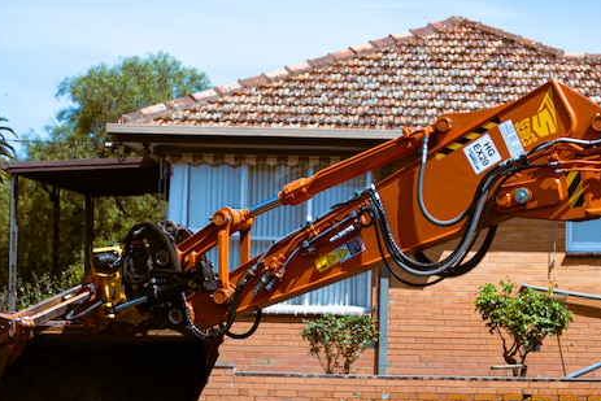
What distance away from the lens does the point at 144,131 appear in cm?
1809

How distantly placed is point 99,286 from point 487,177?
3.02 metres

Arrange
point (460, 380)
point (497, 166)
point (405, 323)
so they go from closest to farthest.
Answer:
point (497, 166) → point (460, 380) → point (405, 323)

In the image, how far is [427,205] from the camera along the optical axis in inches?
335

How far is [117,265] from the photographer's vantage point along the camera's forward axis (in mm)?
9084

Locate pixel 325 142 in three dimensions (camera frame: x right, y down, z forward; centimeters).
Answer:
(37, -87, 1805)

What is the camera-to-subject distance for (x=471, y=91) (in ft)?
63.4

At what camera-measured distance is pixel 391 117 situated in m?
18.4

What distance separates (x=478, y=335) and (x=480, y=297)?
4.65 ft

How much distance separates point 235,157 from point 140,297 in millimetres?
9766

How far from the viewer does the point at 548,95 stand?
8.21 metres

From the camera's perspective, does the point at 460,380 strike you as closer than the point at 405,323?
Yes

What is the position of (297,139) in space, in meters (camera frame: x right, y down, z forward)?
(-0.03, -0.90, 17.98)

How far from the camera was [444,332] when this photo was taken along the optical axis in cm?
1792

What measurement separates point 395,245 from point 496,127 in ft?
3.59

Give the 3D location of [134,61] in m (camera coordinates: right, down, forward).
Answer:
(-7.04, -5.90, 52.66)

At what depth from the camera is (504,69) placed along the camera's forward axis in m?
20.3

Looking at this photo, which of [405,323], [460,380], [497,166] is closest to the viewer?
[497,166]

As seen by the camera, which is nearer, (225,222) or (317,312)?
(225,222)

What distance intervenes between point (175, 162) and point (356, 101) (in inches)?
117

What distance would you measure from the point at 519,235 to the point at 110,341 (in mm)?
10038

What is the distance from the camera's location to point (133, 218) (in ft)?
128

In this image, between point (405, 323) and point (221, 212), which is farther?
point (405, 323)
